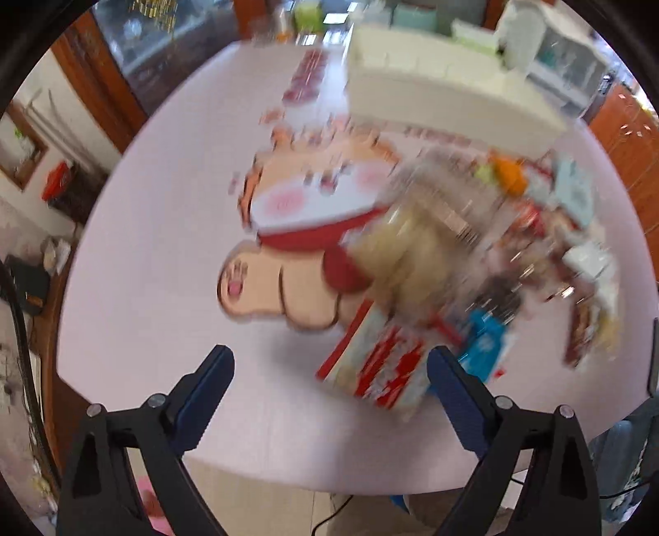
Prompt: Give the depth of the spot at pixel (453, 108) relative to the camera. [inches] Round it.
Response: 9 in

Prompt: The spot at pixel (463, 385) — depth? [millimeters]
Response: 77 mm

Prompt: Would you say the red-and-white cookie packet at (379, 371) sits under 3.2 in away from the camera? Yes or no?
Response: no

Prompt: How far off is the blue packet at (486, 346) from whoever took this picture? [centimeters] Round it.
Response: 16 cm

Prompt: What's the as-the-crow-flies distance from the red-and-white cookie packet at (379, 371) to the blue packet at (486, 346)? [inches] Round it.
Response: 3 in

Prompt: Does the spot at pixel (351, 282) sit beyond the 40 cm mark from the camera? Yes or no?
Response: no

